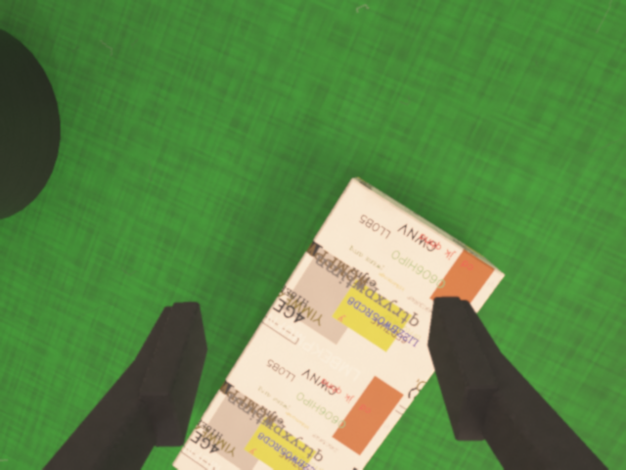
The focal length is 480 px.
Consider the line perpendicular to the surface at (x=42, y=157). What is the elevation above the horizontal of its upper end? Approximately 0 degrees.
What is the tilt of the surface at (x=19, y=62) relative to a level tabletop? Approximately 90 degrees.
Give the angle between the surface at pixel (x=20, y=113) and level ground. Approximately 90 degrees.
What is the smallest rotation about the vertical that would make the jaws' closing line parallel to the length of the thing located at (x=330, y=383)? Approximately 57 degrees.
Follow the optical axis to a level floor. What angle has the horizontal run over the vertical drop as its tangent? Approximately 11 degrees.
